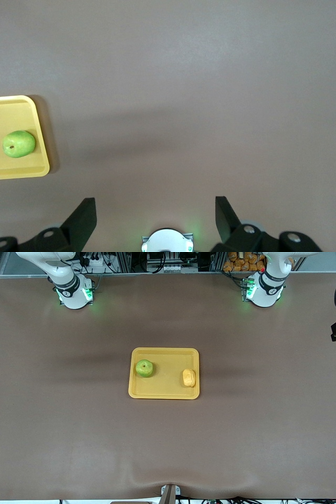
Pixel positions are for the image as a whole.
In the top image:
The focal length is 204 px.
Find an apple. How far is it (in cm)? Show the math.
Position in the image: (19, 144)
Edge pixels: (17, 130), (21, 157)
Apparent size = sqrt((21 - 17)**2 + (157 - 130)**2) = 27 px
True size ~ 8.0 cm
Distance from the camera = focal length * true size / apparent size = 204 * 8.0 / 27 = 60.4 cm
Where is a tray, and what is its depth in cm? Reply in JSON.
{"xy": [23, 113], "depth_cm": 62.5}
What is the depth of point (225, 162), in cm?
66.2
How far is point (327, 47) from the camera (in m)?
0.57
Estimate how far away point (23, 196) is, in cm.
70.9
